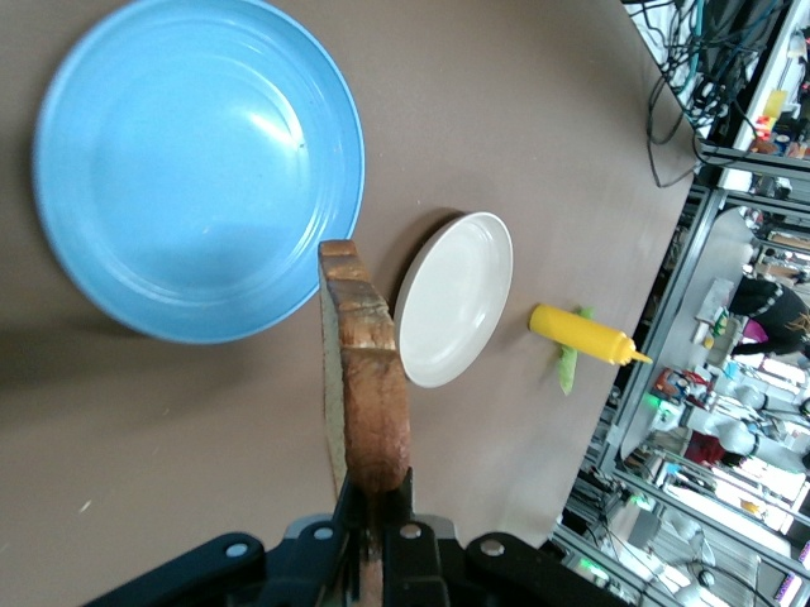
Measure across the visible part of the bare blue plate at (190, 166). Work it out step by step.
Actual size ≈ 20.2 cm
Edges: (33, 171), (363, 171)
Size in the image = 363 - 33 = 330 px
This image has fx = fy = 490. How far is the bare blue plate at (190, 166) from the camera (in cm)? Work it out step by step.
Depth = focal length * actual size / size in the image = 490 * 20.2 / 330 = 30.0 cm
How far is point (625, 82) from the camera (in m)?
0.76
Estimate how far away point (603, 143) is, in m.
0.78
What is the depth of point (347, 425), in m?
0.13
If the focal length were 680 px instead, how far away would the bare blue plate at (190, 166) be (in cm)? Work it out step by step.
Depth = focal length * actual size / size in the image = 680 * 20.2 / 330 = 41.6 cm
